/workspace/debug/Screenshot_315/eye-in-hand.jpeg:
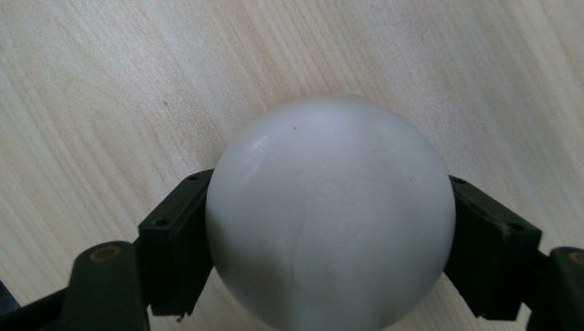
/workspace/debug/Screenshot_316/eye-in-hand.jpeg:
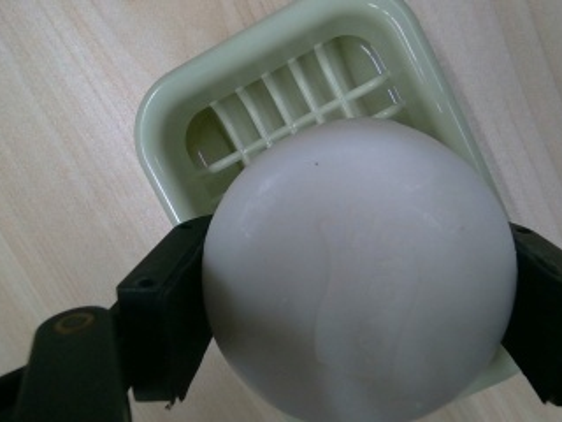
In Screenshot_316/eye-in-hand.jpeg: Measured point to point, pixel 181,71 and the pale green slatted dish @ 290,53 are 30 millimetres apart.
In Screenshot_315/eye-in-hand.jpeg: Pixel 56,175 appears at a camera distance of 108 millimetres.
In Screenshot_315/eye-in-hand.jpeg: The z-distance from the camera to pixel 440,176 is 71 millimetres.
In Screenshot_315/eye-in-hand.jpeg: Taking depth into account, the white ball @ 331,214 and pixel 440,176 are 28 millimetres apart.
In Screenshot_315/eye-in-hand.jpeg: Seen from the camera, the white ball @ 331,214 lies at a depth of 65 millimetres.
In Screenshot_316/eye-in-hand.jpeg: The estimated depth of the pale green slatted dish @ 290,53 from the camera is 105 millimetres.
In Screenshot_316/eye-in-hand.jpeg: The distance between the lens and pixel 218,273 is 74 millimetres.
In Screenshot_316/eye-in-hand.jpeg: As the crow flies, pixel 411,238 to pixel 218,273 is 37 millimetres.
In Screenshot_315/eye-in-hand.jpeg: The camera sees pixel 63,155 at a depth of 107 millimetres.
